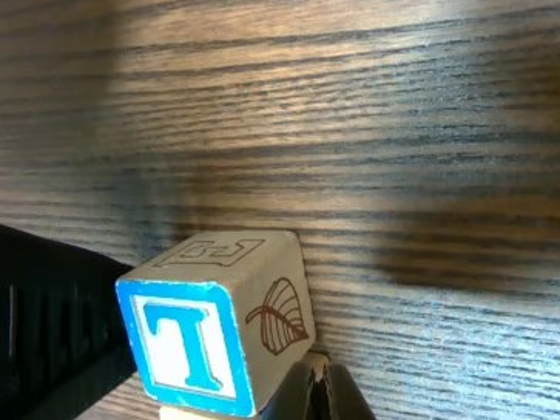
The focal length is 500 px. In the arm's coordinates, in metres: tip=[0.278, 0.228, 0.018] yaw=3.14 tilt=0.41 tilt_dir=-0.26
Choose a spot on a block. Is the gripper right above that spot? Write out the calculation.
Block: pixel (213, 300)
Where the gripper would land: (363, 316)
Gap right in the image ≈ -0.021 m
Gap up in the image ≈ 0.015 m
Image right, in the arm's axes = (cos(yaw), sin(yaw)) = (cos(3.14), sin(3.14)) = (-1.000, 0.002)
Image up, in the arm's axes = (-sin(yaw), cos(yaw)) = (-0.002, -1.000)
Move = gap right × image right + gap up × image up = -0.021 × (-1.000, 0.002) + 0.015 × (-0.002, -1.000) = (0.021, -0.015) m
New position = tip + move = (0.278, 0.228) + (0.021, -0.015) = (0.299, 0.213) m
Distance to move = √(0.021² + (-0.015)²) = 0.026 m
Lined up (within 0.02 m)? 0.026 ≥ 0.02, so no
